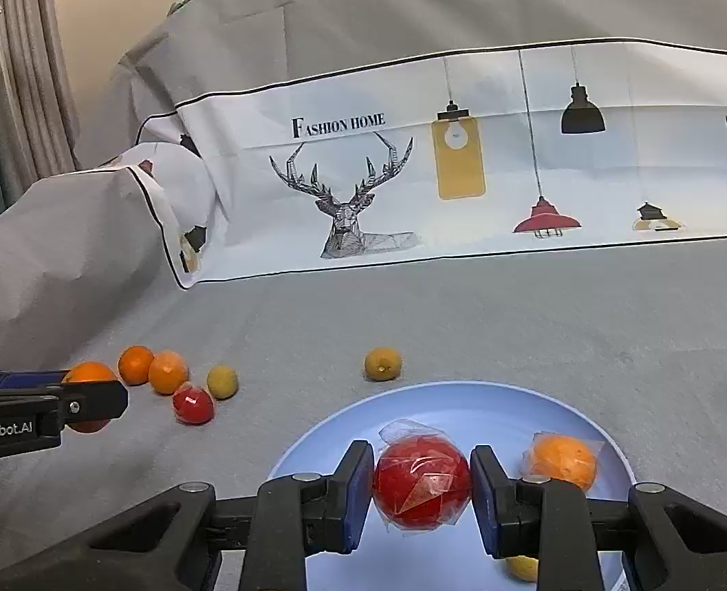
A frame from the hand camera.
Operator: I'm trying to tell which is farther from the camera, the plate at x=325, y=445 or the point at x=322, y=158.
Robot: the point at x=322, y=158
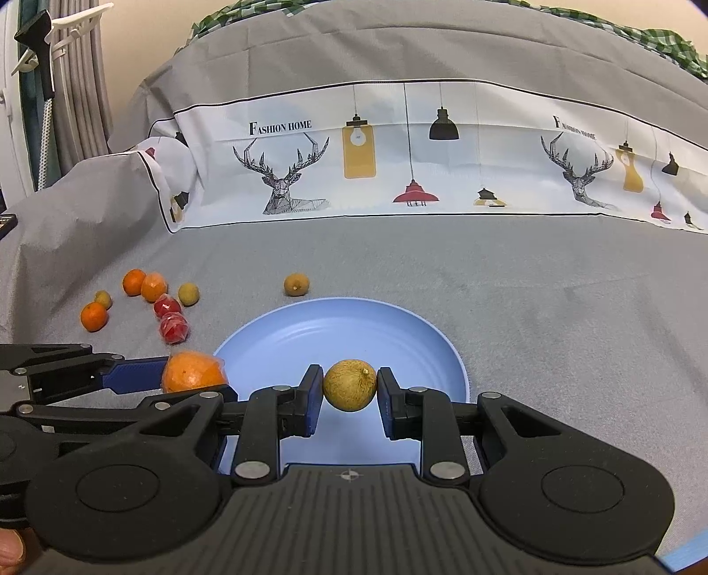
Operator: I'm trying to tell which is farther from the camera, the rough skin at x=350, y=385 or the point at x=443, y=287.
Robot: the point at x=443, y=287
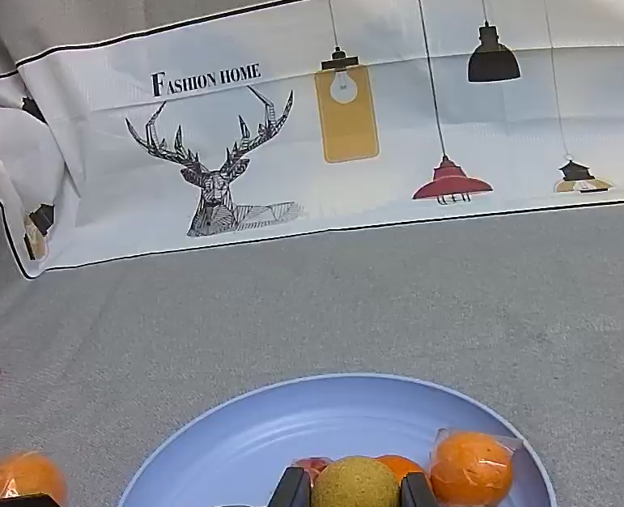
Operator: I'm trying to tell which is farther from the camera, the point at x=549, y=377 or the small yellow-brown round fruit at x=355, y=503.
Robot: the point at x=549, y=377
